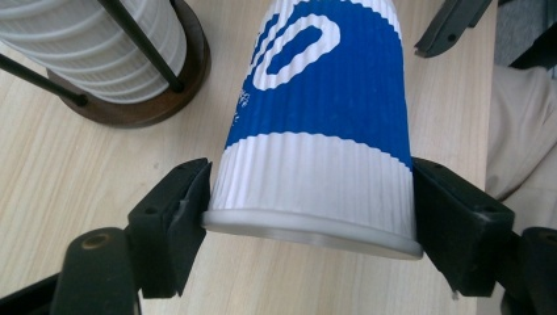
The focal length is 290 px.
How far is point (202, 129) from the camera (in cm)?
20.0
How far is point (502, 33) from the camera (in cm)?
90.9
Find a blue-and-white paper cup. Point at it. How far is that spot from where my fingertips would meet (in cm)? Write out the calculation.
Where the fingertips would meet: pixel (303, 176), depth ≈ 11.4 cm
Blue-and-white paper cup: pixel (314, 185), depth ≈ 5.9 cm
Forward = object depth - fingertip depth = 5.9 - 11.4 = -5.5 cm
Right of the fingertips ≈ -0.2 cm
Down from the fingertips ≈ -0.2 cm
Straight-line distance = sqrt(forward^2 + right^2 + down^2) = sqrt((-5.5)^2 + (-0.2)^2 + (-0.2)^2) = 5.5 cm
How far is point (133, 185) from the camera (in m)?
0.191
